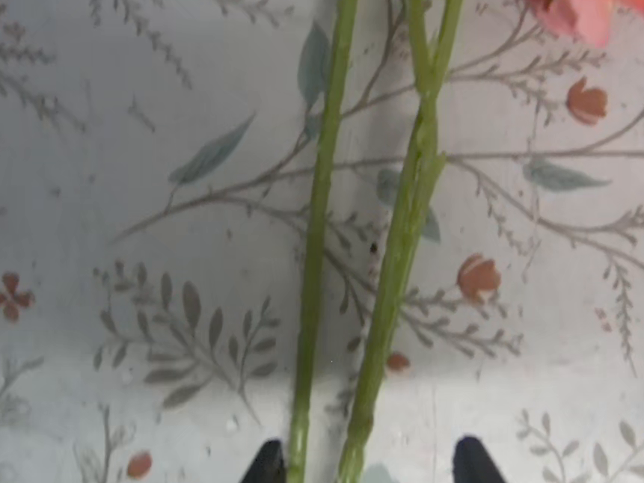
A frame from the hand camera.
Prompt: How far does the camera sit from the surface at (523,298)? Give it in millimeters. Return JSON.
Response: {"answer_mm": 134}

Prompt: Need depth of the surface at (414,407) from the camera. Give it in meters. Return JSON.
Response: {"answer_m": 0.140}

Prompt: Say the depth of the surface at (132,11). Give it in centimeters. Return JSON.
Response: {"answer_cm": 13.9}

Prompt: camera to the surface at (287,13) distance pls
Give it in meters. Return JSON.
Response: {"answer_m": 0.134}

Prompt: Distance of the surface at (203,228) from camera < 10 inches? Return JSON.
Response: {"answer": true}

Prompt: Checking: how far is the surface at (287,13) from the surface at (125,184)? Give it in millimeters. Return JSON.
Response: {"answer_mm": 63}

